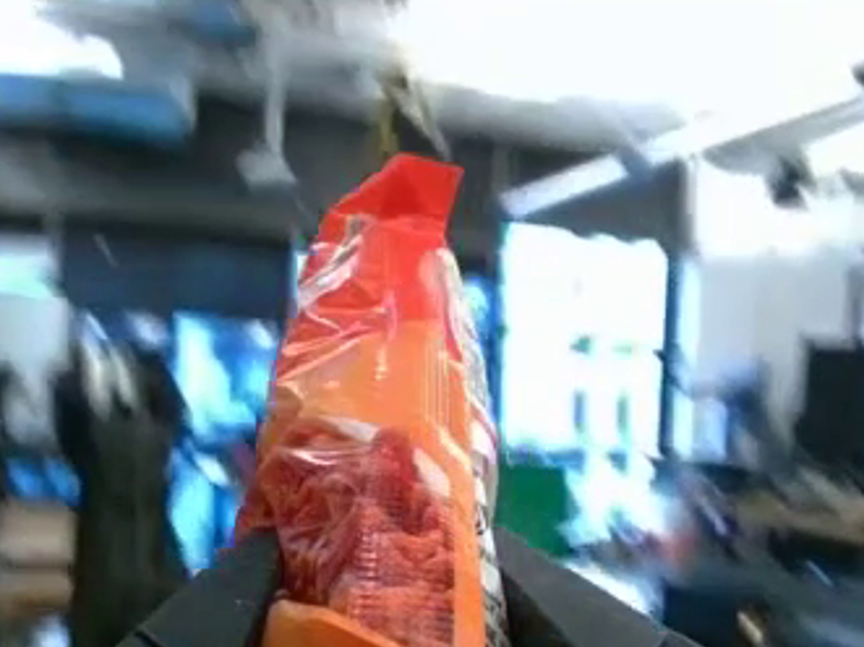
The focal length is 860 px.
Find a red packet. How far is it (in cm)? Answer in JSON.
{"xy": [385, 523], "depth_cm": 8.7}
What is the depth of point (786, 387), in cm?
408.5
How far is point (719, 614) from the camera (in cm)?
350.3
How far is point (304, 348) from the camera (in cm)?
10.5
